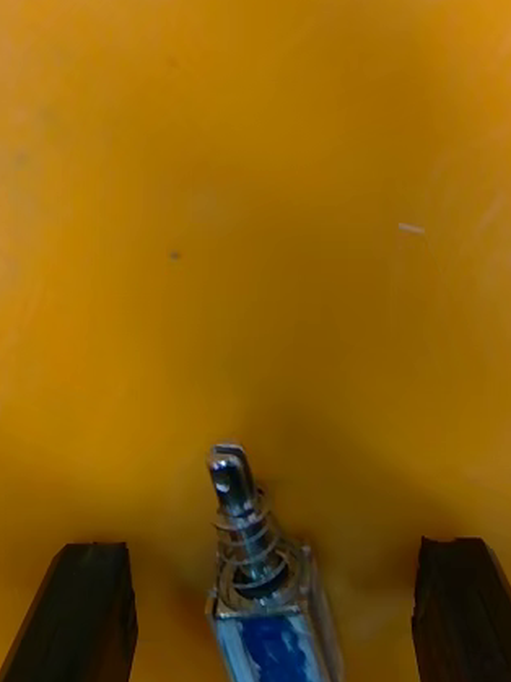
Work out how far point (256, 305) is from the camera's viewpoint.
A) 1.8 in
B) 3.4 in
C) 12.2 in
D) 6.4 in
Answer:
B) 3.4 in
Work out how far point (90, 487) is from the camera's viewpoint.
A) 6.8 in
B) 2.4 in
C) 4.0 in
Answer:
C) 4.0 in
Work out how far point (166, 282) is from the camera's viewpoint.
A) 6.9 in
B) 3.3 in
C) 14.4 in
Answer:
B) 3.3 in
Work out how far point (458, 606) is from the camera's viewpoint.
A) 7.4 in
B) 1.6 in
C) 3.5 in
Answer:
C) 3.5 in
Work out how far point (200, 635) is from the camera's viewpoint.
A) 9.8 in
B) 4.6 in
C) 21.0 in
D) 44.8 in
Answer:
B) 4.6 in
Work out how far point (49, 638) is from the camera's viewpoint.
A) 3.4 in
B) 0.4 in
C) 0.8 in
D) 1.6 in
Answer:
A) 3.4 in
